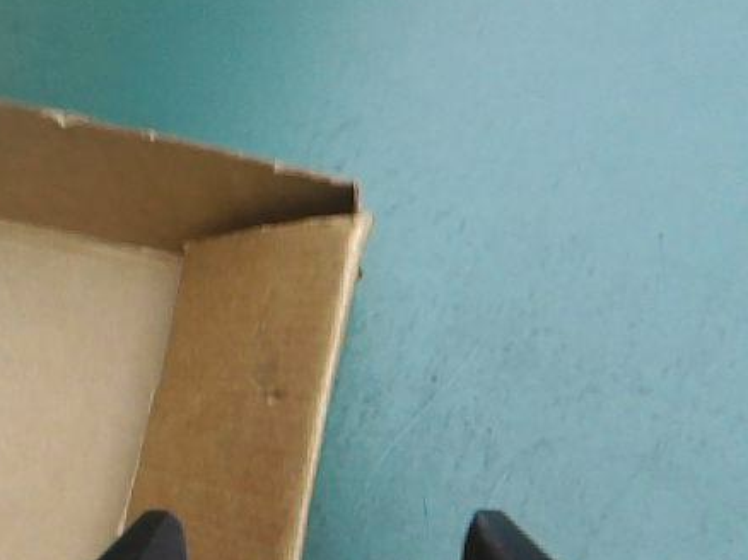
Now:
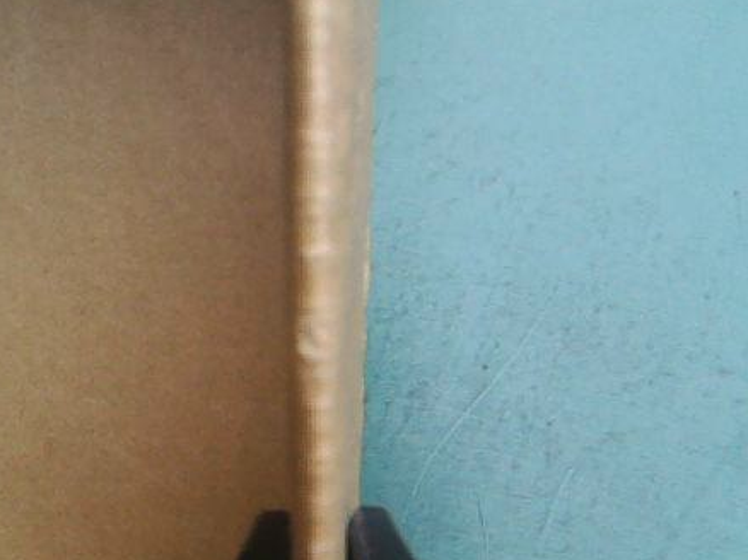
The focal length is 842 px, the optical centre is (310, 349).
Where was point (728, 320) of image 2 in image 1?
[648, 345]
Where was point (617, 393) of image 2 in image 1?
[549, 406]
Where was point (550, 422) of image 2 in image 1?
[490, 429]
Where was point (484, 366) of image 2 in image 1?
[433, 377]
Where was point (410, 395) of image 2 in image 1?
[366, 401]
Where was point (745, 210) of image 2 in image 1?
[666, 250]
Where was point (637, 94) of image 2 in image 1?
[576, 145]
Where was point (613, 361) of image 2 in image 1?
[547, 377]
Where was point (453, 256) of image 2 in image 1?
[410, 280]
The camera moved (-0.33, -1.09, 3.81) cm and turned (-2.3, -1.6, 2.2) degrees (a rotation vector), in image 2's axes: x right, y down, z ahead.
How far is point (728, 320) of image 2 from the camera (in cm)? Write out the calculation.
Match in image 1: (648, 345)
Lens distortion: small
Corrected for the turn = (648, 345) rotated by (2.3, 1.6, -2.2) degrees = (675, 297)
Shift in x = 675 - 728 = -53 px
Pixels from centre = 675 - 310 = 365 px
Depth = (focal length × move right - pixels from centre × move ahead) / shift = (842 × (-0.33) - 365 × 3.81) / (-53) = (-277.86 - 1390.65) / (-53) = -1668.51 / (-53) = 31.5 cm
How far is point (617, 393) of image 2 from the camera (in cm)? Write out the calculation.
Match in image 1: (549, 406)
Lens distortion: small
Corrected for the turn = (549, 406) rotated by (2.3, 1.6, -2.2) degrees = (576, 363)
Shift in x = 576 - 617 = -41 px
Pixels from centre = 576 - 310 = 266 px
Depth = (focal length × move right - pixels from centre × move ahead) / shift = (842 × (-0.33) - 266 × 3.81) / (-41) = (-277.86 - 1013.46) / (-41) = -1291.32 / (-41) = 31.5 cm
